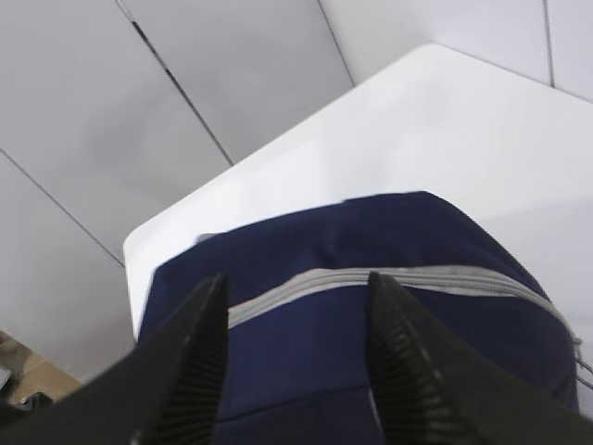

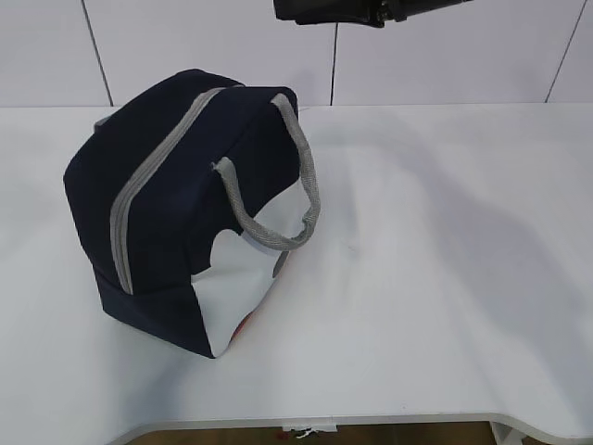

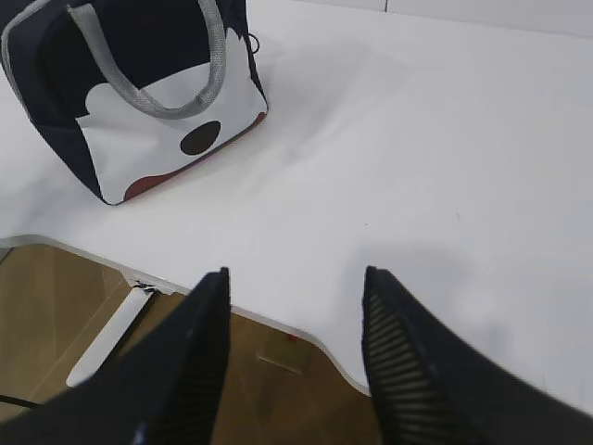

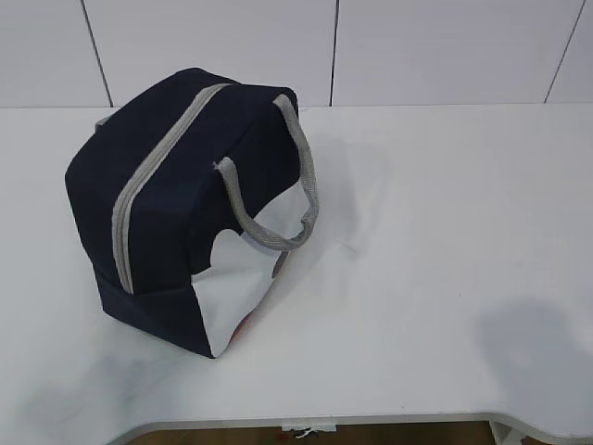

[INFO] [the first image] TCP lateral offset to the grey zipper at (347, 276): Right by 2.7 cm
